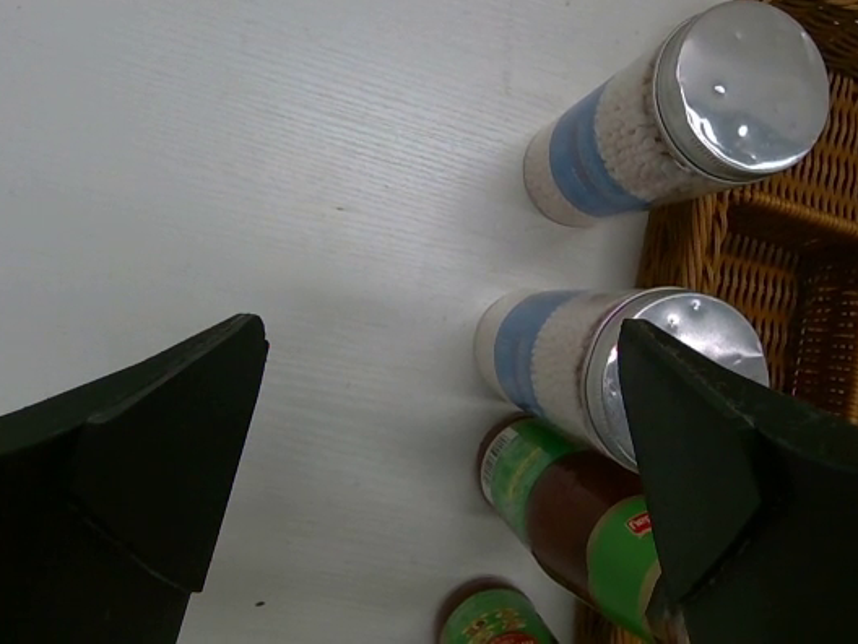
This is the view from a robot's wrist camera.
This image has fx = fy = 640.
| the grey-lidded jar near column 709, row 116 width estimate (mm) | 52 |
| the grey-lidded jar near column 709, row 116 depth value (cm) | 20 |
